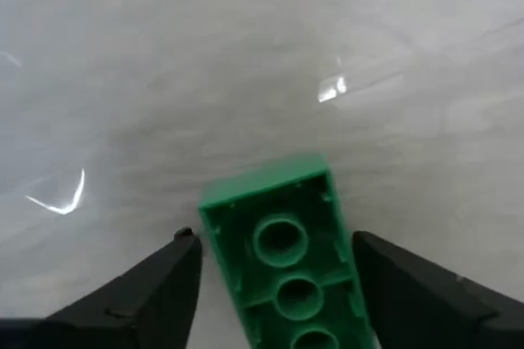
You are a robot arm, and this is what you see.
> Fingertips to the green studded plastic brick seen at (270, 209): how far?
1.0 inches
